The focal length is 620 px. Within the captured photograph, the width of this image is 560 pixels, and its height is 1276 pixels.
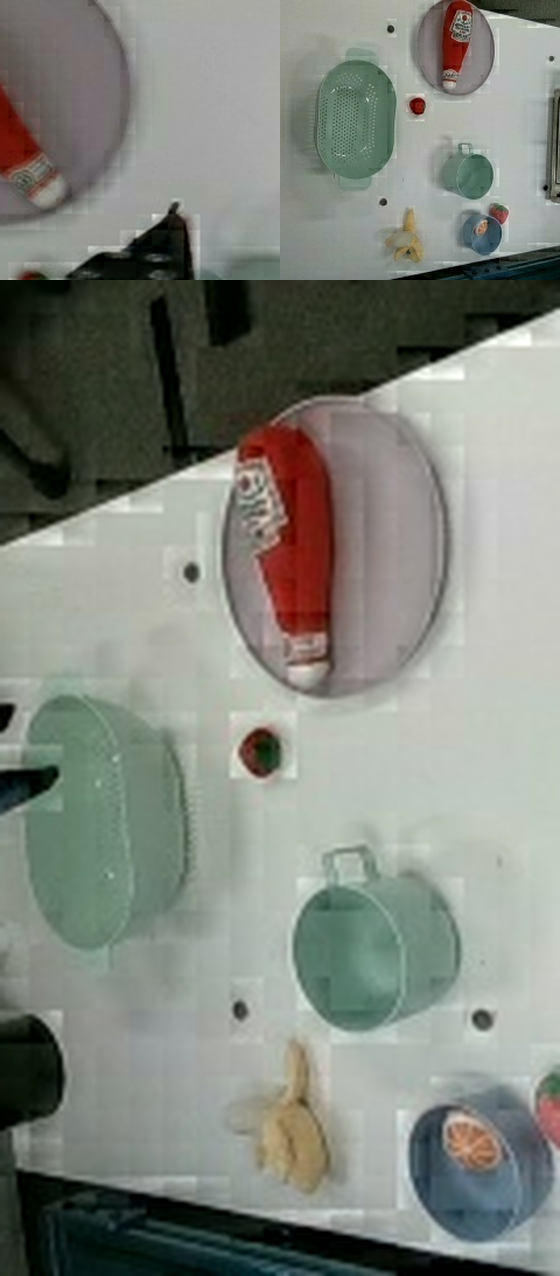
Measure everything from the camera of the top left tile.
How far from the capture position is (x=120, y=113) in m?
0.498

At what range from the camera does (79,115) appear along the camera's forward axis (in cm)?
49.6

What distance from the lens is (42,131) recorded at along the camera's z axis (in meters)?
0.496

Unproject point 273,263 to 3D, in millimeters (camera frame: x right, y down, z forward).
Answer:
(109, 101, 505)

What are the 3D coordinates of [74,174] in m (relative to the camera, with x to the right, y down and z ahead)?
(-0.052, 0.028, 0.497)

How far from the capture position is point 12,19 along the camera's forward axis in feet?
1.622

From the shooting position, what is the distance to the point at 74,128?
1.627 feet

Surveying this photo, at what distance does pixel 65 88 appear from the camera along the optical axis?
1.625 feet

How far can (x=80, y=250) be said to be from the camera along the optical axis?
0.505 meters

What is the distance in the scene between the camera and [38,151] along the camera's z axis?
0.485 metres

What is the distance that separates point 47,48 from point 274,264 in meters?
0.255

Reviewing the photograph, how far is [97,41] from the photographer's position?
19.48 inches

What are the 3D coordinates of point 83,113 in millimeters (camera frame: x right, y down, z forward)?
(-46, -22, 496)

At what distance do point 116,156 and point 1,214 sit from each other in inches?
4.09
